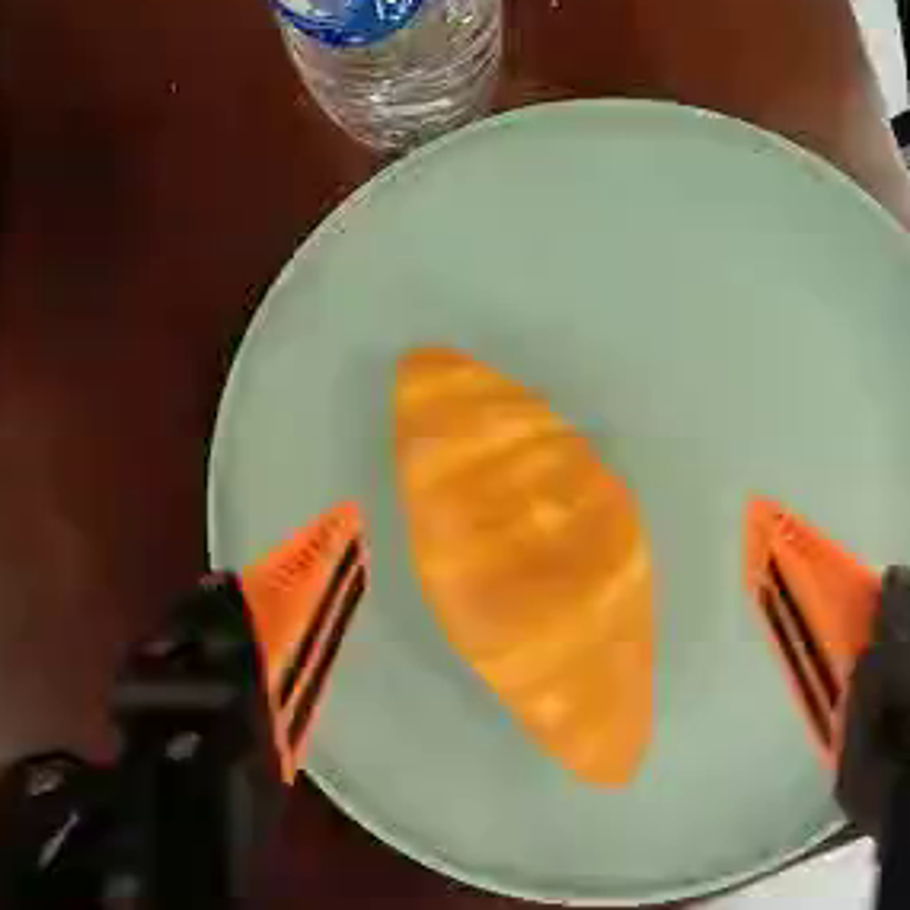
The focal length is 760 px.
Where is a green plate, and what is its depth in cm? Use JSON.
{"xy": [809, 320], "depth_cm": 25.6}
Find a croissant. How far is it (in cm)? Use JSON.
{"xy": [525, 560], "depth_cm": 21.5}
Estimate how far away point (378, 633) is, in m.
0.245
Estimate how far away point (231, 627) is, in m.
0.123
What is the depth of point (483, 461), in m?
0.221
